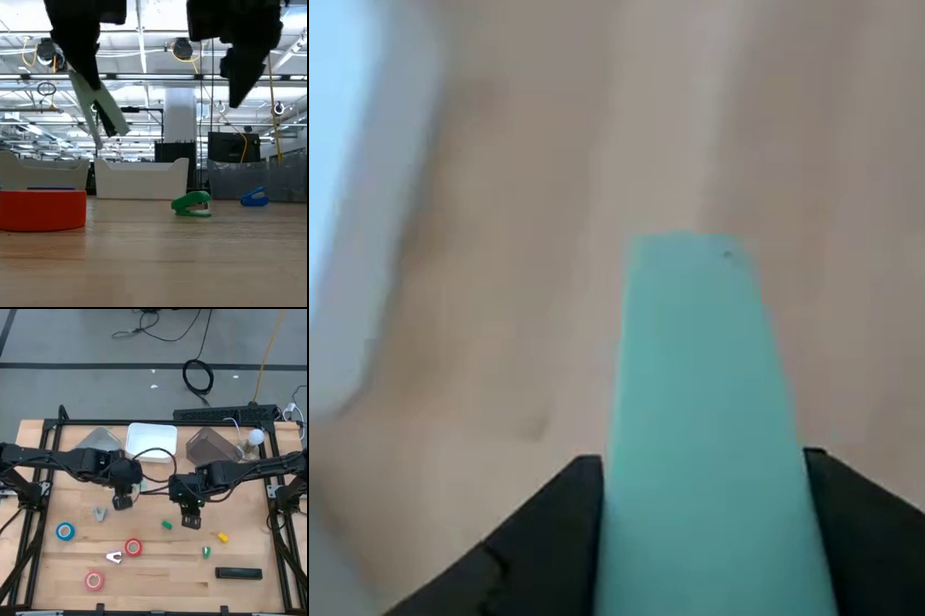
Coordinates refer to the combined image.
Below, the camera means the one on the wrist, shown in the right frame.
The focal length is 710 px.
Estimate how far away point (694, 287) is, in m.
0.142
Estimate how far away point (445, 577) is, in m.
0.068
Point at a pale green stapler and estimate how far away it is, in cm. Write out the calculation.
Position in the image: (699, 435)
Opposite edges: (604, 486), (808, 486)
Size in pixels = 808 - 604 = 204 px
True size: about 2.7 cm
Distance from the camera = focal length * true size / size in pixels = 710 * 2.7 / 204 = 9.4 cm
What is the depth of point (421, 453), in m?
0.300
